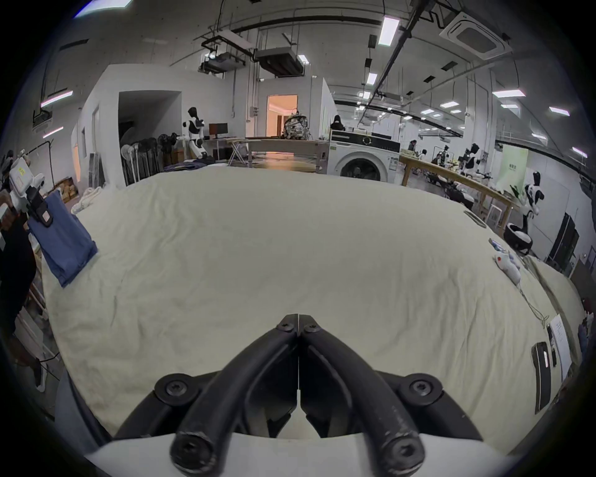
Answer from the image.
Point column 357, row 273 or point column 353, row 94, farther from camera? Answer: Point column 353, row 94.
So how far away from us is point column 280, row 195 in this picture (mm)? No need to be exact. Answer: About 583 millimeters.
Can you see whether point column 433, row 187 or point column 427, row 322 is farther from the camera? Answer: Point column 433, row 187.
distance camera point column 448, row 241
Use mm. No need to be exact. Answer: About 387 millimeters.
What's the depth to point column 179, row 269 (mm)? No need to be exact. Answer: About 260 millimeters.
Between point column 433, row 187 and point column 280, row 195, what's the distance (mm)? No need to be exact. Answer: About 6227 millimeters.
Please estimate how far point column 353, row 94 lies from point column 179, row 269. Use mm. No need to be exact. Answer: About 8991 millimeters.
